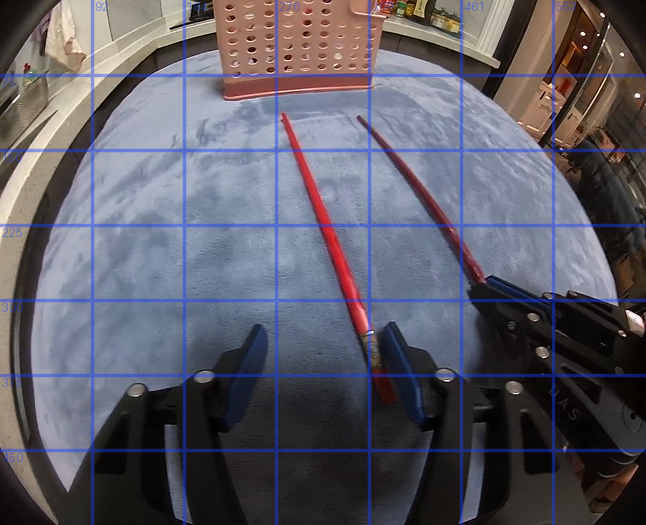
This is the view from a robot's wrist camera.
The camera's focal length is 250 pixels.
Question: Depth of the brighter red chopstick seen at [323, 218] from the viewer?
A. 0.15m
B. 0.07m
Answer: A.

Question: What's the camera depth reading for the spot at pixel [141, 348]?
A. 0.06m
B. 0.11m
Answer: B.

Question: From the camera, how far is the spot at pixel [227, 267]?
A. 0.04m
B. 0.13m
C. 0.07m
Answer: B.

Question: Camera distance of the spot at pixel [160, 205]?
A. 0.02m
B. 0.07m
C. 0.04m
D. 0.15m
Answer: D.

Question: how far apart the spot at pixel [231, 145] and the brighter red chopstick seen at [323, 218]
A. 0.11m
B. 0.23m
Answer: A.

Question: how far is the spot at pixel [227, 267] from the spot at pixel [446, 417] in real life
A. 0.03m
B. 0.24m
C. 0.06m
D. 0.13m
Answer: D.

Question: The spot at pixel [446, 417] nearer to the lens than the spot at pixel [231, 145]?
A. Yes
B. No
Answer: A.

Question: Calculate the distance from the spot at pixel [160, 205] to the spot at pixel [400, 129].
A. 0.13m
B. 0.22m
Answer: B.

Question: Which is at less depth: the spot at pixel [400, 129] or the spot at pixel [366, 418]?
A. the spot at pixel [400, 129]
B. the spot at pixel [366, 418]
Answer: B.

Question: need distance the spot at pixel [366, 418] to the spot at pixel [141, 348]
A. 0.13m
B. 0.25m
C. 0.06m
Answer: A.

